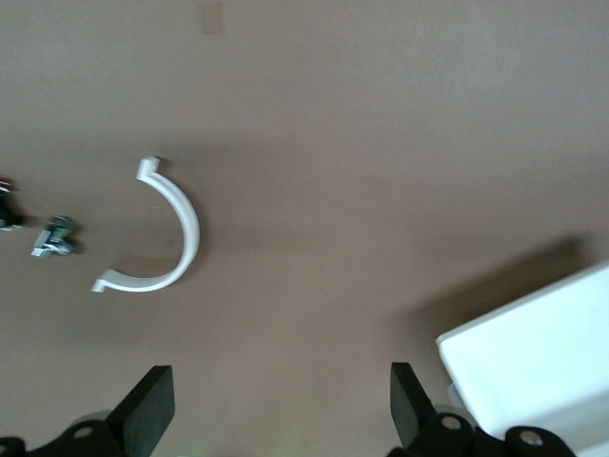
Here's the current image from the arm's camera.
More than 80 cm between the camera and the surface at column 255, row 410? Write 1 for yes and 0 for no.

0

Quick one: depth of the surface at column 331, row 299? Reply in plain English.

In camera coordinates, the surface at column 331, row 299 has a depth of 49.7 cm.

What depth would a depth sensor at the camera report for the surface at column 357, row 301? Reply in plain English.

From the viewpoint of this photo, the surface at column 357, row 301 is 49.7 cm away.

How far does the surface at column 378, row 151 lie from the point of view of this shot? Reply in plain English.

Judging by eye, the surface at column 378, row 151 is 42.8 cm from the camera.

